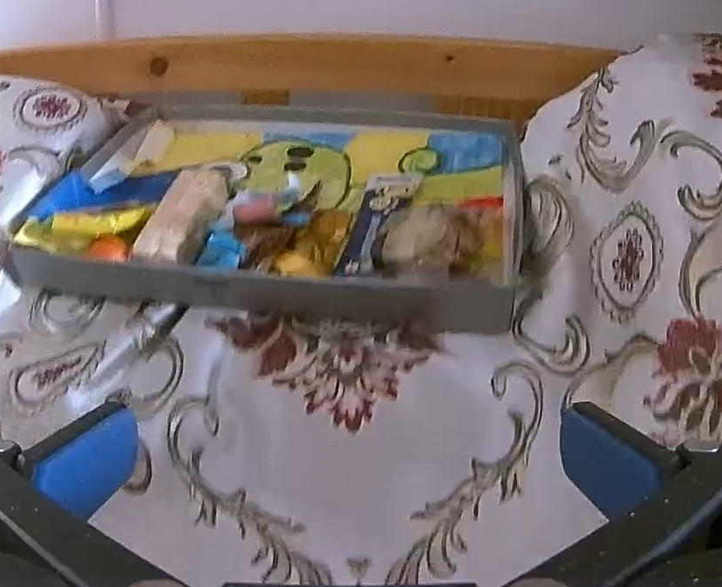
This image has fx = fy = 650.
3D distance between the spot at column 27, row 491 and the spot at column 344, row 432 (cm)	27.3
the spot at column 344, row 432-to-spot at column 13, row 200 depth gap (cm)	12.1
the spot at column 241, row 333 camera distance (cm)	39.2
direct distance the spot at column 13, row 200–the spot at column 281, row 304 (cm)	24.9
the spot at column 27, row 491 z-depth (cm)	7.4
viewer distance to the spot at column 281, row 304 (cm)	39.3
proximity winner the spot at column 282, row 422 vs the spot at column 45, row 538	spot at column 45, row 538
